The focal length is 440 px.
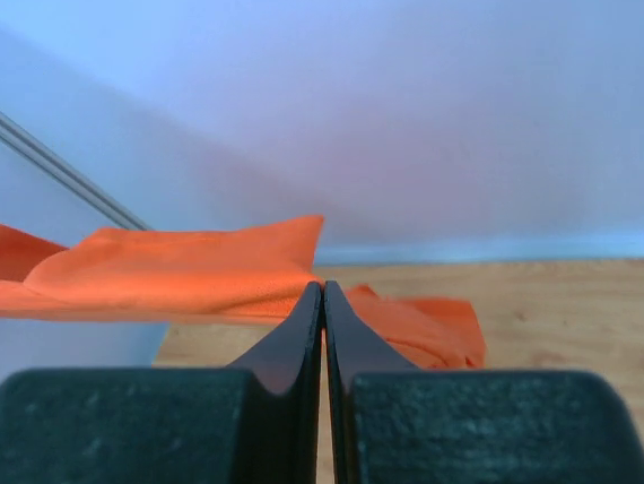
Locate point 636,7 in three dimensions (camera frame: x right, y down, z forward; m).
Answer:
(0.261, -0.195, 0.353)

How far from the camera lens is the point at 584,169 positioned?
19.99 inches

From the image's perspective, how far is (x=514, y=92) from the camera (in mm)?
449

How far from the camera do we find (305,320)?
110 millimetres

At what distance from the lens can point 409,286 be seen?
72.2cm

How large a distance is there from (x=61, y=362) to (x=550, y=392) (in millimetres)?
962

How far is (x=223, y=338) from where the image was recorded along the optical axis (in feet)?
2.821

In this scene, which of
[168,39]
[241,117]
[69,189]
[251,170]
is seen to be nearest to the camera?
[168,39]

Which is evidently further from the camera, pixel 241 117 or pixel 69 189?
pixel 69 189

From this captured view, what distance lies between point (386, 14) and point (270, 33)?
0.129 m

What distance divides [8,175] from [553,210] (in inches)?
34.60

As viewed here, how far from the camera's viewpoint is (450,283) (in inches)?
27.20

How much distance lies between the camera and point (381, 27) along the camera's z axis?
427 mm

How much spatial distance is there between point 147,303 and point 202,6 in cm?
39.9

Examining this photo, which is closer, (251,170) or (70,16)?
(70,16)

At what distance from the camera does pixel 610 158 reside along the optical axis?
0.486 metres

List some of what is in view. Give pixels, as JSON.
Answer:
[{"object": "orange garment", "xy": [175, 265]}]

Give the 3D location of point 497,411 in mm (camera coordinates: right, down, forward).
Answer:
(13, 12, 32)
